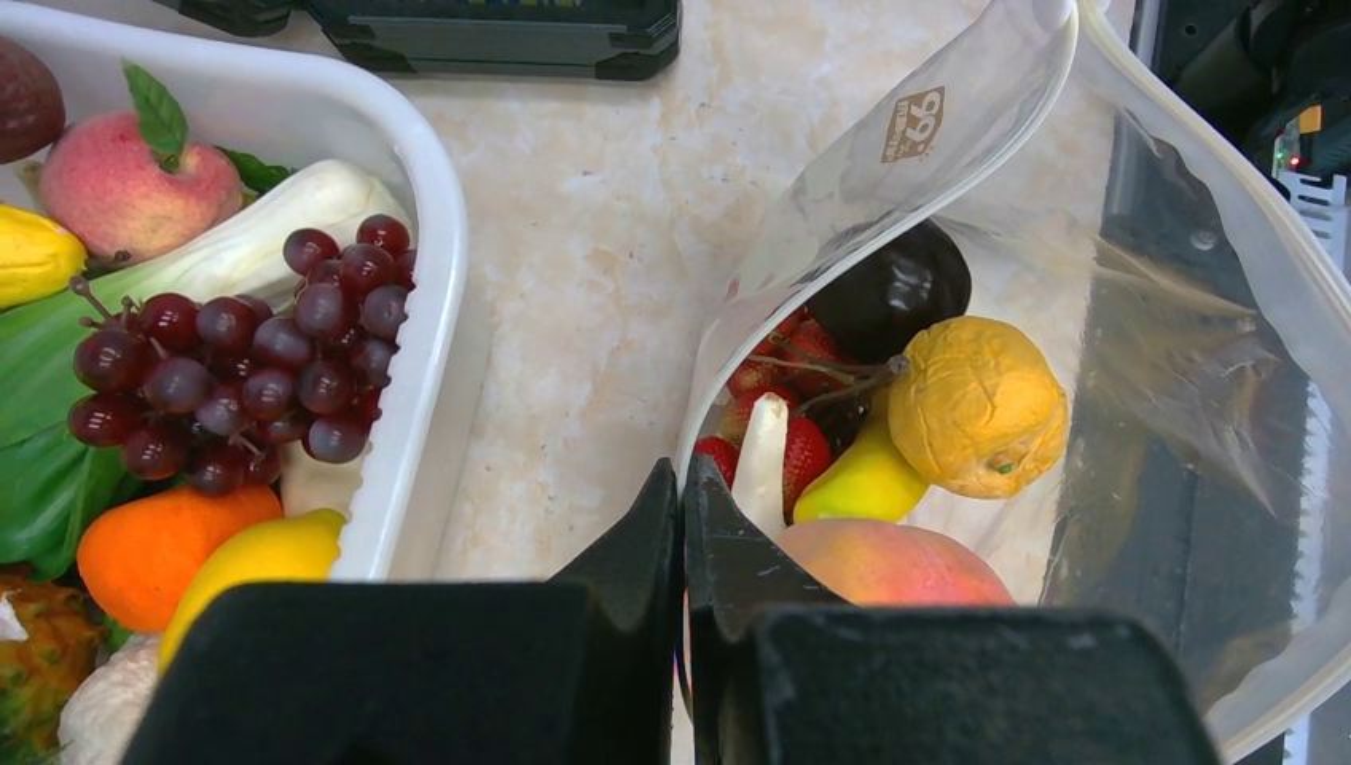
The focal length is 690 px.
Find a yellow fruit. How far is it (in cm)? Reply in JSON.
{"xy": [977, 418], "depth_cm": 21.8}
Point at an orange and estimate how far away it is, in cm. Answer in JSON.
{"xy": [152, 541], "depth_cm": 26.6}
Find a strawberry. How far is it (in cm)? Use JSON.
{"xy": [808, 447], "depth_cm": 26.5}
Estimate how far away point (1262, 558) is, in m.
0.36
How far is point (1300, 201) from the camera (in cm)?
39.8
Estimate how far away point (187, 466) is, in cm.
26.5
